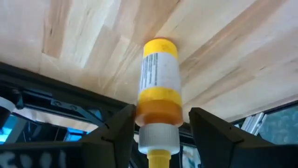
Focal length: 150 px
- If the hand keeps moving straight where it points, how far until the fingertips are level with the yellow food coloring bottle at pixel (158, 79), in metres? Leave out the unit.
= 0.008
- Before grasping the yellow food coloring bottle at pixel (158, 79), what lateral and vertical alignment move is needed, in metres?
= left by 0.004; up by 0.022
